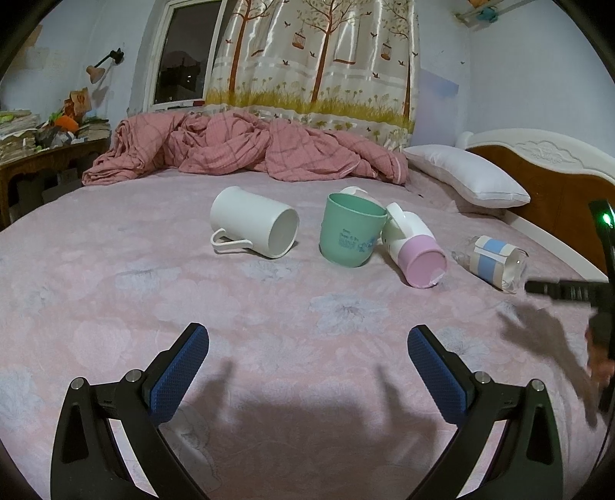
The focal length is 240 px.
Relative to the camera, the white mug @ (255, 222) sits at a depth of 0.287m.
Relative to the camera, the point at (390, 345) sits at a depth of 0.185m.
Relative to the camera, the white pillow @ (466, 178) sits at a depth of 0.705m.
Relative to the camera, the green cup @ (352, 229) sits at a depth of 0.301m.
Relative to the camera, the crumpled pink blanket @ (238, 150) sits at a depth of 0.837m.
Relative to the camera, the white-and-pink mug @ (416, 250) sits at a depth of 0.268m.
